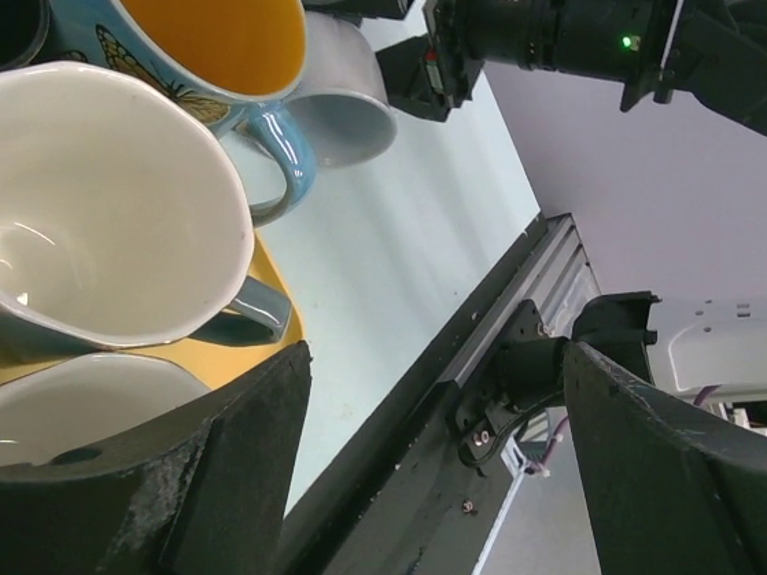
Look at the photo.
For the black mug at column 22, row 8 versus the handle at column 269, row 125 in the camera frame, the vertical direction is up.
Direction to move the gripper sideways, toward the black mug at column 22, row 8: left.
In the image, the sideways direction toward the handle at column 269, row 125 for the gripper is left.
